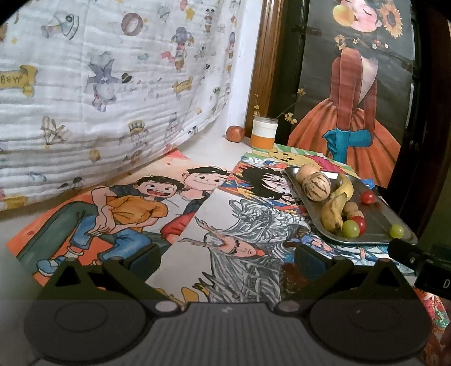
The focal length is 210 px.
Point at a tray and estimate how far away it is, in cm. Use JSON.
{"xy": [379, 216], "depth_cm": 31.5}
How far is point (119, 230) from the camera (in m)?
0.193
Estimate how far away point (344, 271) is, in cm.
7.7
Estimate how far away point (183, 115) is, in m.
0.385
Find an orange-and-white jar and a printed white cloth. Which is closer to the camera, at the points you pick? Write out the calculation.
Orange-and-white jar: pixel (263, 127), depth ≈ 63.2 cm
Printed white cloth: pixel (105, 84), depth ≈ 18.8 cm
Compare the depths: 18.8 < 63.2
Closer: printed white cloth
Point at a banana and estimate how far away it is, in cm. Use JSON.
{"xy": [331, 212], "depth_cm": 25.9}
